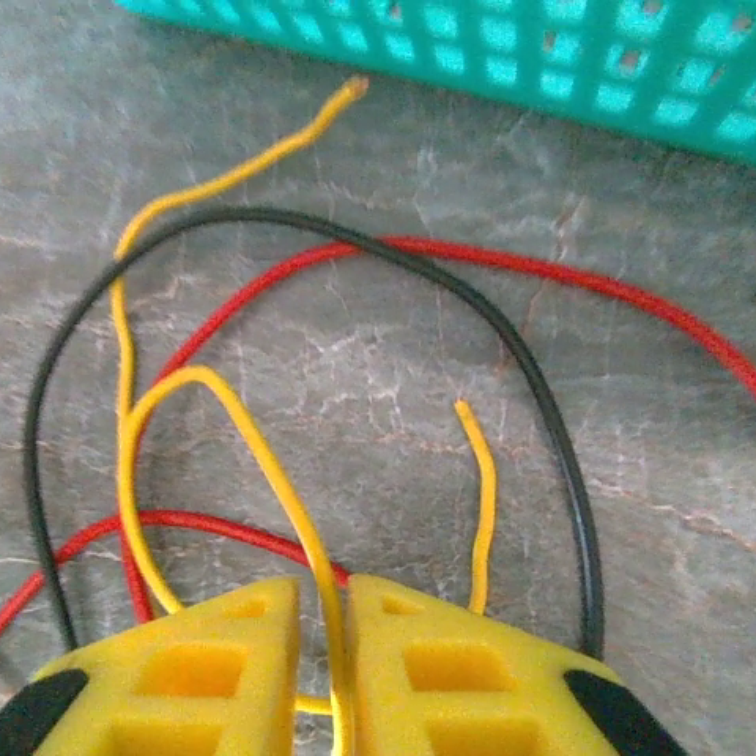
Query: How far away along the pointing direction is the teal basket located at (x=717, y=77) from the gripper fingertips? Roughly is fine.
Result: 3 cm
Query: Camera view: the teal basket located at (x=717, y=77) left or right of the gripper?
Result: right
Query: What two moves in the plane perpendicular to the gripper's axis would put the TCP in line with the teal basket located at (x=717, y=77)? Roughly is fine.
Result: right 6 cm; up 7 cm
